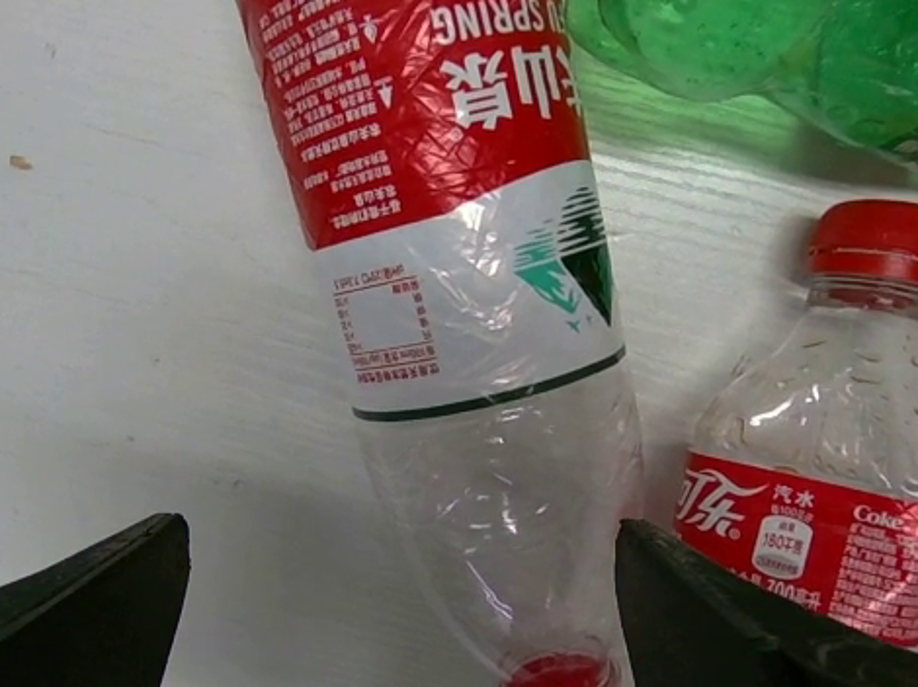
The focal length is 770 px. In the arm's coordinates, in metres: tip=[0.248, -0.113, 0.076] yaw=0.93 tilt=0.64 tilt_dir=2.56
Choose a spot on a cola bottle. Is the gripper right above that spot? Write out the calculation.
Cola bottle: pixel (840, 481)
Spot straight below the gripper: (404, 506)
Error right in the image ≈ 0.092 m
Error up in the image ≈ 0.007 m
Image right, in the arm's axes = (cos(yaw), sin(yaw)) = (cos(0.93), sin(0.93)) = (0.598, 0.802)
Image up, in the arm's axes = (-sin(yaw), cos(yaw)) = (-0.802, 0.598)
Move = error right · image right + error up · image up = 0.092 · (0.598, 0.802) + 0.007 · (-0.802, 0.598) = (0.049, 0.078) m
Target = tip + move = (0.248, -0.113) + (0.049, 0.078) = (0.297, -0.035) m
Length of the move = √(0.049² + 0.078²) = 0.092 m
Lined up (within 0.02 m)? 0.092 ≥ 0.02, so no
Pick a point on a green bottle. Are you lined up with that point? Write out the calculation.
Green bottle: pixel (831, 53)
Spot straight below the gripper: (404, 506)
Error right in the image ≈ 0.078 m
Error up in the image ≈ 0.088 m
Image right, in the arm's axes = (cos(yaw), sin(yaw)) = (cos(0.93), sin(0.93)) = (0.598, 0.802)
Image up, in the arm's axes = (-sin(yaw), cos(yaw)) = (-0.802, 0.598)
Move = error right · image right + error up · image up = 0.078 · (0.598, 0.802) + 0.088 · (-0.802, 0.598) = (-0.024, 0.115) m
Target = tip + move = (0.248, -0.113) + (-0.024, 0.115) = (0.224, 0.002) m
Length of the move = √((-0.024)² + 0.115²) = 0.117 m
Lined up (within 0.02 m)? 0.117 ≥ 0.02, so no
